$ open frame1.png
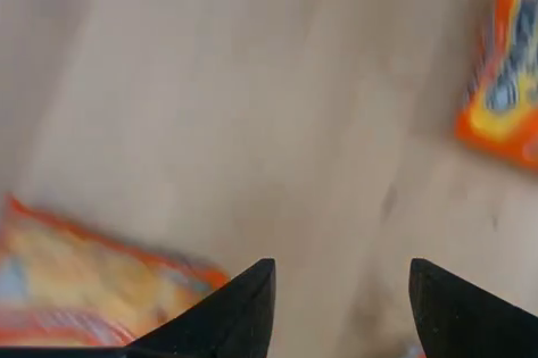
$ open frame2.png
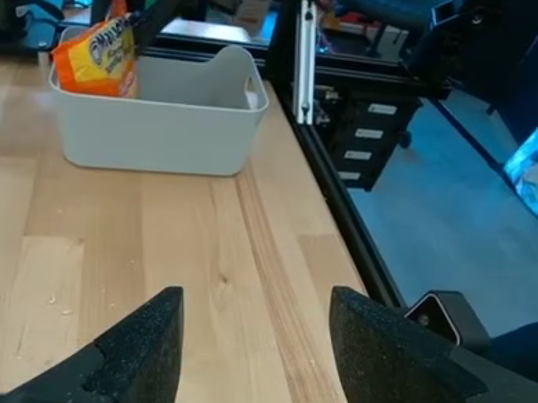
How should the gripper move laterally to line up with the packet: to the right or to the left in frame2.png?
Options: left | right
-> left
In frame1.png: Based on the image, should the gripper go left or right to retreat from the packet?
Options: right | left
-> left
